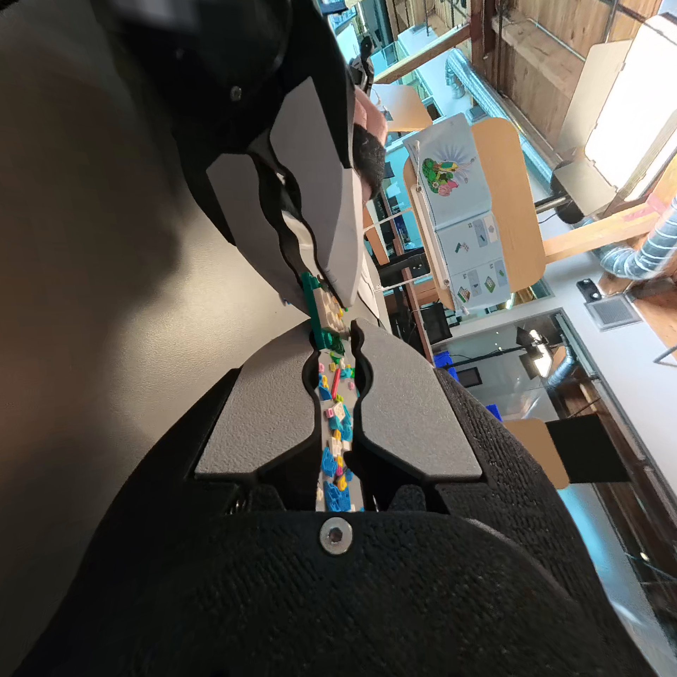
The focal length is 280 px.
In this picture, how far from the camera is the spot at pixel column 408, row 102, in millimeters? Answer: approx. 1041 mm
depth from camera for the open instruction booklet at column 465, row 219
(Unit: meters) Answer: approx. 0.579 m
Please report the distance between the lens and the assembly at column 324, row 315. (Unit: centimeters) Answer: approx. 11.2 cm
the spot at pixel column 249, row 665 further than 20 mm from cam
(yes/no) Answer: yes
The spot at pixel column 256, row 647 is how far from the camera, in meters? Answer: approx. 0.038 m
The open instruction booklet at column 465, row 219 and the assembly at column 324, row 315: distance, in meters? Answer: approx. 0.585 m
